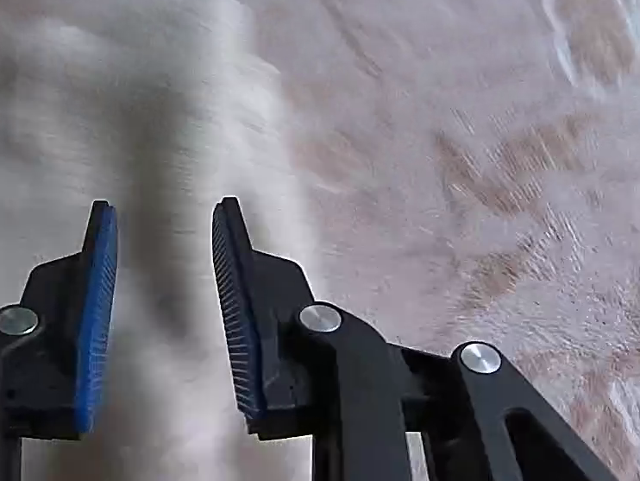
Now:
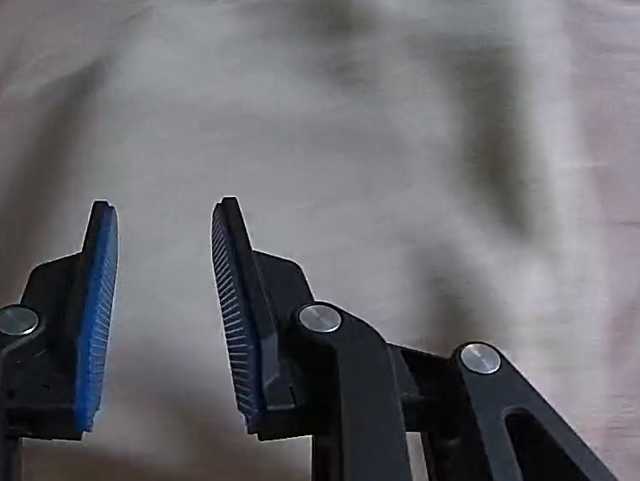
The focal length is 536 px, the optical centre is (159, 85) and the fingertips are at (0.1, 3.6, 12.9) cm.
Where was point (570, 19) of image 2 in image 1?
[321, 12]
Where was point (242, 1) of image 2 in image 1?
out of view
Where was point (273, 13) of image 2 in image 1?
out of view
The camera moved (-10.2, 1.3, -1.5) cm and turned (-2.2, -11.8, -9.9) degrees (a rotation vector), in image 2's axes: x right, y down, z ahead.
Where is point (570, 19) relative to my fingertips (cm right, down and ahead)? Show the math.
Same point in image 1: (321, 12)
Lens distortion: too large to triangulate
Estimated depth ≈ 23.8 cm
Right of the camera ≈ 23.5 cm
Down from the camera ≈ -3.8 cm
From the fingertips = (right, down, depth) - fingertips = (23.5, -3.8, 23.8) - (0.1, 3.6, 12.9) = (23.4, -7.4, 10.9) cm
Is that point where the fingertips would close? no
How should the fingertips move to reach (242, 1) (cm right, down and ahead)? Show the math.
Same point in image 1: out of view, so can't triangulate
Estimated depth ≈ 32.4 cm
Right of the camera = (x - centre x) * depth / focal length = (242 - 159) * 32.4 / 536 = 5.0 cm
Down from the camera = (y - centre y) * depth / focal length = (1 - 85) * 32.4 / 536 = -5.1 cm
From the fingertips = (right, down, depth) - fingertips = (5.0, -5.1, 32.4) - (0.1, 3.6, 12.9) = (4.9, -8.7, 19.5) cm
Is that point where the fingertips would close? no
